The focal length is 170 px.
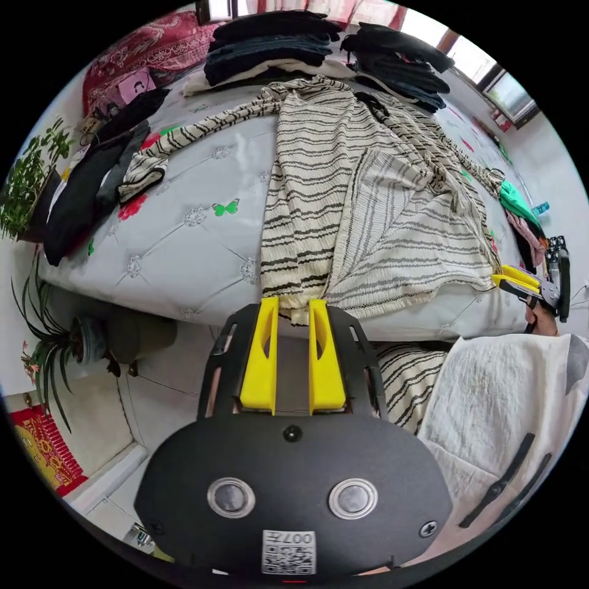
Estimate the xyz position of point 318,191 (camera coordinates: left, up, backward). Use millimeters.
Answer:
(-34, 160, -225)

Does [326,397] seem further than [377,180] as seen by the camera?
No

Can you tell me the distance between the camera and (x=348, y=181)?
229 millimetres

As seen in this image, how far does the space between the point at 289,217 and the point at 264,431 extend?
23.0cm

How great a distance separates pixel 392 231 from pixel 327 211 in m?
0.103

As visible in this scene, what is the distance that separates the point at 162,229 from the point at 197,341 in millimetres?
1025

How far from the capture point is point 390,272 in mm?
214

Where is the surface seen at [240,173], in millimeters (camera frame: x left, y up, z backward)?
(86, 199, -224)

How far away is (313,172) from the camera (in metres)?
0.229

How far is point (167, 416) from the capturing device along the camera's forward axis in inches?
37.09

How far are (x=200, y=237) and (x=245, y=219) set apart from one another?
0.066 metres

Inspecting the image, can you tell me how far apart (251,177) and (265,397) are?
0.286 metres

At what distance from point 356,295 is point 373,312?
0.108ft

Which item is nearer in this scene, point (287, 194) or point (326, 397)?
point (326, 397)

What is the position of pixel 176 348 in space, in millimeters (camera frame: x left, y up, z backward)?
(843, -340, -1028)

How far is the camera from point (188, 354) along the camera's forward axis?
3.361 ft

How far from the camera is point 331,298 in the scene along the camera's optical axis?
0.206m

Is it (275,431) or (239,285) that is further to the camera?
(239,285)

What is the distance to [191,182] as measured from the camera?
8.58 inches

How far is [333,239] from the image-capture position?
0.218 metres

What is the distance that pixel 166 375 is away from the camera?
994 mm
